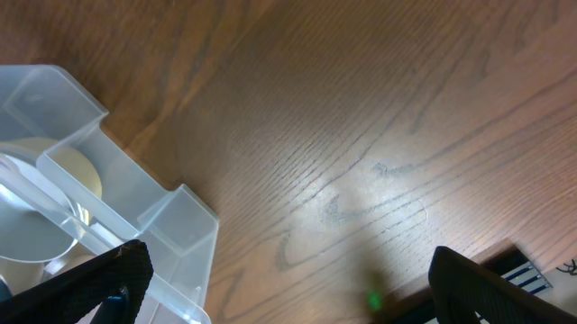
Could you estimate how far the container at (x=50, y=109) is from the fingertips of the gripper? 31cm
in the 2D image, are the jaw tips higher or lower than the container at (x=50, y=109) lower
